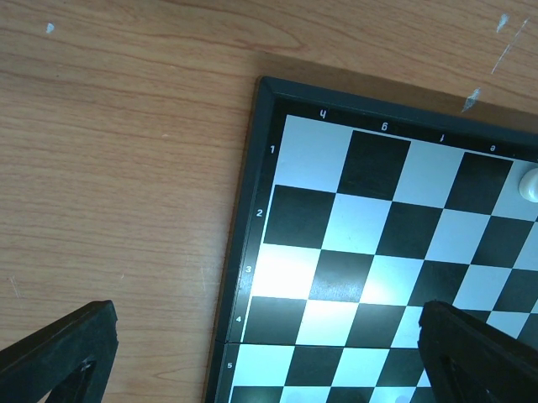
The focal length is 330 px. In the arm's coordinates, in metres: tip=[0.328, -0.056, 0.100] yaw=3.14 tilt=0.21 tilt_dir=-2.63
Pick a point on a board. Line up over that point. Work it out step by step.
Board: pixel (380, 209)
Going straight down, the gripper lands at: (241, 226)
Offset right in the picture: about 0.072 m
Offset up in the picture: about 0.005 m
Picture right, in the arm's axes = (cos(yaw), sin(yaw)) = (cos(3.14), sin(3.14)) = (-1.000, 0.002)
Picture up, in the arm's axes = (-sin(yaw), cos(yaw)) = (-0.002, -1.000)
Move = offset right * picture right + offset up * picture up = 0.072 * (-1.000, 0.002) + 0.005 * (-0.002, -1.000) = (-0.072, -0.005) m
New position = tip + move = (0.328, -0.056) + (-0.072, -0.005) = (0.256, -0.061) m
Length of the move = sqrt((-0.072)^2 + (-0.005)^2) = 0.072 m
Lined up before the move (within 0.02 m)? 0.072 >= 0.02, so no
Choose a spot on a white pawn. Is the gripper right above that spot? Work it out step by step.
White pawn: pixel (530, 182)
Going straight down, the gripper lands at: (241, 226)
Offset right in the picture: about 0.154 m
Offset up in the picture: about 0.017 m
Picture right, in the arm's axes = (cos(yaw), sin(yaw)) = (cos(3.14), sin(3.14)) = (-1.000, 0.002)
Picture up, in the arm's axes = (-sin(yaw), cos(yaw)) = (-0.002, -1.000)
Move = offset right * picture right + offset up * picture up = 0.154 * (-1.000, 0.002) + 0.017 * (-0.002, -1.000) = (-0.154, -0.017) m
New position = tip + move = (0.328, -0.056) + (-0.154, -0.017) = (0.174, -0.073) m
Length of the move = sqrt((-0.154)^2 + (-0.017)^2) = 0.155 m
Lined up (within 0.02 m)? 0.155 >= 0.02, so no
